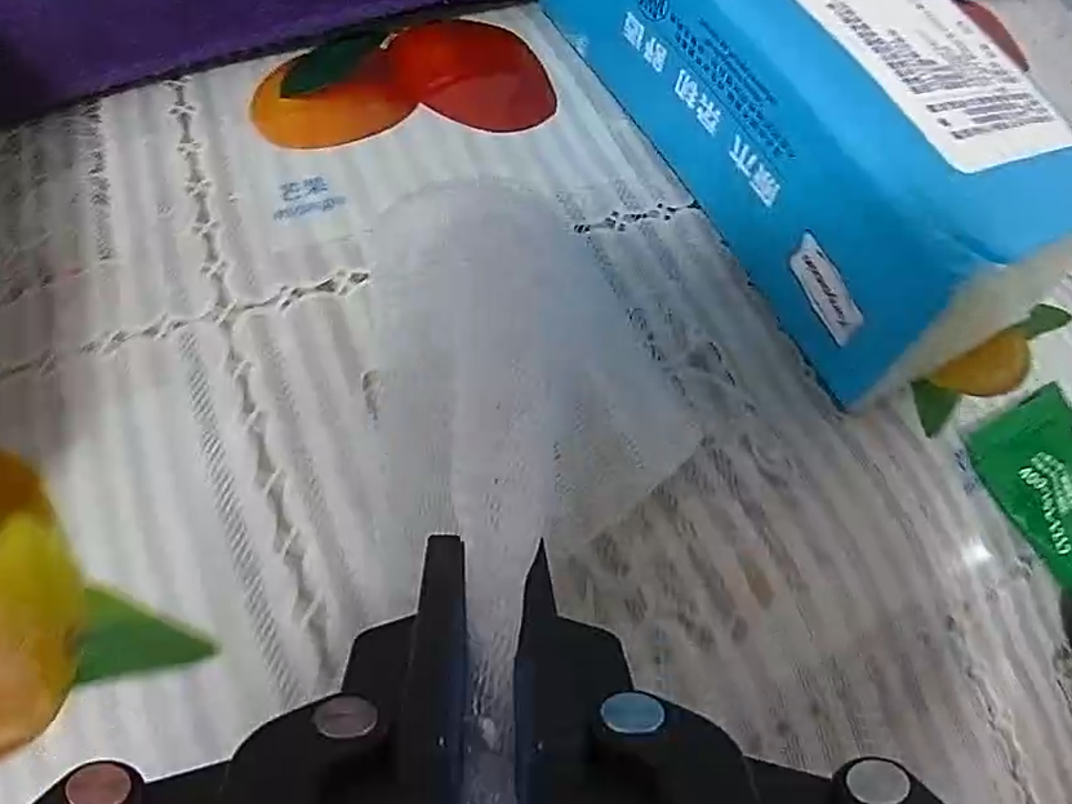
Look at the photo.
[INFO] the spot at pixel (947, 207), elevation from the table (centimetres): 5.6
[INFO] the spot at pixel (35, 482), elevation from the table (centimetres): 0.0
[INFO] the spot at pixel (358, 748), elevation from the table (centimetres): 5.6
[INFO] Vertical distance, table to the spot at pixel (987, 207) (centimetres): 5.6
